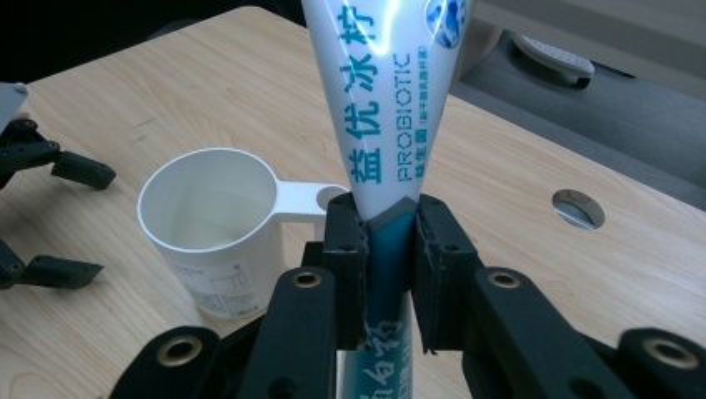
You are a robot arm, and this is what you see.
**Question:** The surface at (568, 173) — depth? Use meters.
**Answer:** 0.381 meters.

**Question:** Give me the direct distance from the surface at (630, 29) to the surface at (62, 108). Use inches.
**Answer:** 53.6 inches.

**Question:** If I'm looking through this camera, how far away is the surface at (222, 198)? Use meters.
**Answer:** 0.242 meters.

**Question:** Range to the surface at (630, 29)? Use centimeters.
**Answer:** 104.7 centimeters.

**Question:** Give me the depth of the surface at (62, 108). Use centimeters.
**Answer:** 38.2 centimeters.

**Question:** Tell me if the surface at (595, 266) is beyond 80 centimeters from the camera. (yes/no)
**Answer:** No.

